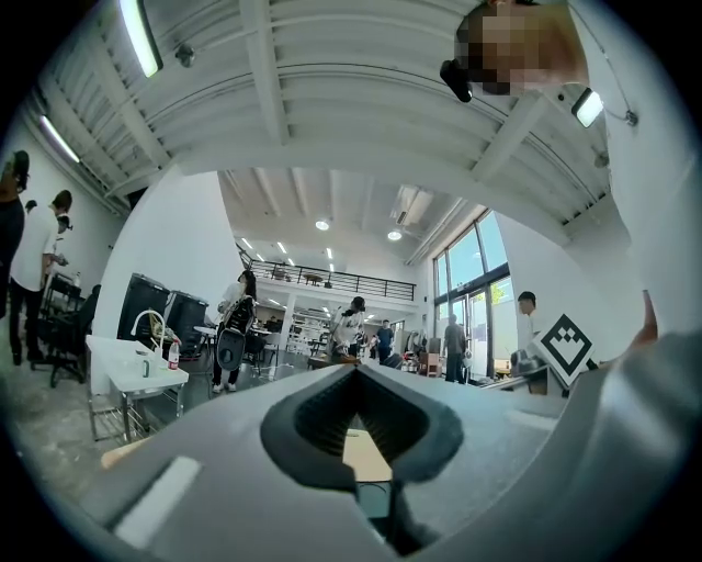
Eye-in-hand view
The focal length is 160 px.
Q: is the point at (382, 293) behind the point at (328, 152) depth-wise
A: Yes
B: No
A: A
Q: I'd like the distance from the camera to the point at (347, 249).
A: 38.3 ft
B: 22.3 ft
C: 7.5 ft
D: 13.0 ft
A: B
Q: Report the depth value at the point at (394, 213).
A: 17.9 ft
B: 7.3 ft
C: 27.9 ft
D: 11.5 ft
A: A
